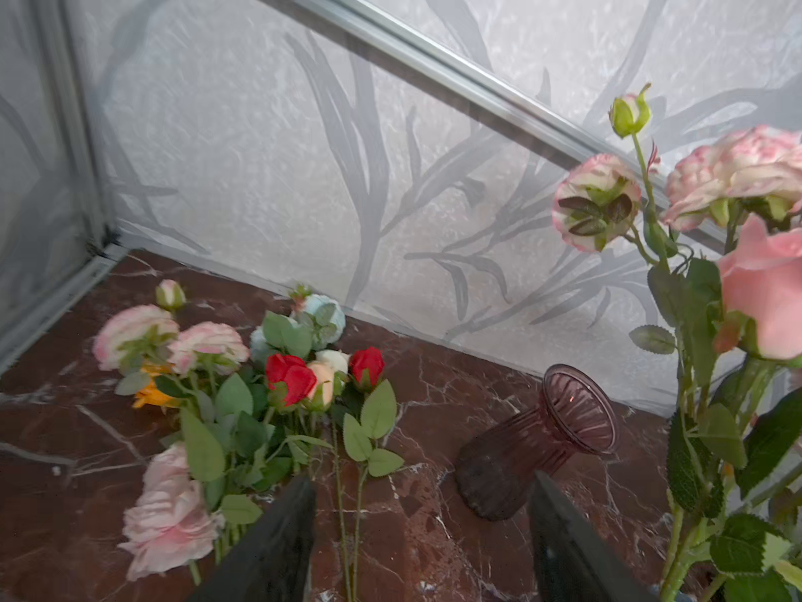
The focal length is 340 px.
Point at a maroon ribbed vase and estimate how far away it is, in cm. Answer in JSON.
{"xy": [534, 442], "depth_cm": 37.6}
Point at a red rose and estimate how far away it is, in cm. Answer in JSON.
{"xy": [367, 360], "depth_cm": 49.1}
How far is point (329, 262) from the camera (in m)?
0.573
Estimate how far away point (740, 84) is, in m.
0.403
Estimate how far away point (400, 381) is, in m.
0.553
